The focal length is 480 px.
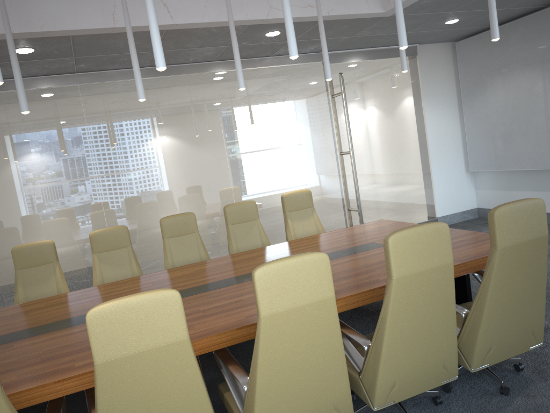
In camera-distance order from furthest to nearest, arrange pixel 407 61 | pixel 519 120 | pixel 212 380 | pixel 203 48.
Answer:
1. pixel 407 61
2. pixel 519 120
3. pixel 203 48
4. pixel 212 380

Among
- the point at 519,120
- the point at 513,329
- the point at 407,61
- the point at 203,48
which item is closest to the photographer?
the point at 513,329

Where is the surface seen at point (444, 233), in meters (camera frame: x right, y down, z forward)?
(1.00, 0.16, 2.81)

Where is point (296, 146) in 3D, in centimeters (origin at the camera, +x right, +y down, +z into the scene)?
(37, -103, 812)

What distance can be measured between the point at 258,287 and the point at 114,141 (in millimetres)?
5377

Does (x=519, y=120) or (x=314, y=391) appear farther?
(x=519, y=120)

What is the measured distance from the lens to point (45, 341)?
11.1 ft

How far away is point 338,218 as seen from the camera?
27.8ft

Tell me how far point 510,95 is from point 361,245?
16.9 feet

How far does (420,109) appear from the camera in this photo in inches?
356

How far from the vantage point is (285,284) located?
8.06ft

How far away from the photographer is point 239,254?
5307mm

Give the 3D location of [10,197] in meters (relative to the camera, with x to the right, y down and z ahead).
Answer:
(-3.67, -0.13, 6.62)

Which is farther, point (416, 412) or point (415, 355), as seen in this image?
point (416, 412)

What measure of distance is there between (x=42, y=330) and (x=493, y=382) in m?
3.44

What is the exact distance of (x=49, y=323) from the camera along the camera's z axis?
381cm

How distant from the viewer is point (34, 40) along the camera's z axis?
197 inches

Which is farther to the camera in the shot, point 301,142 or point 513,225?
point 301,142

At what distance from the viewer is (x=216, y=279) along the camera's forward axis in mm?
4362

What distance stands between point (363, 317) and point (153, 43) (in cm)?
360

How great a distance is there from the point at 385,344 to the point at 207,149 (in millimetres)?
5338

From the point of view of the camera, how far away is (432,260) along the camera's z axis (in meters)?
2.79

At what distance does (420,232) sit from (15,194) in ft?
19.4
